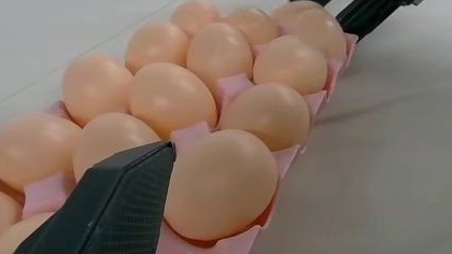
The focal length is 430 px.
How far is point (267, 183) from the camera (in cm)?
15.3
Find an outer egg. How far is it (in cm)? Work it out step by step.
Position in the image: (223, 182)
Edges: (212, 240), (234, 130)
Size in the image = √((234 − 212)² + (240 − 130)²) = 112 px
Real size ≈ 4.0 cm
Depth = focal length × real size ÷ size in the image = 430 × 4.0 ÷ 112 = 15.4 cm
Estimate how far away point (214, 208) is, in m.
0.146
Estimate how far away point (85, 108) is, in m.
0.191
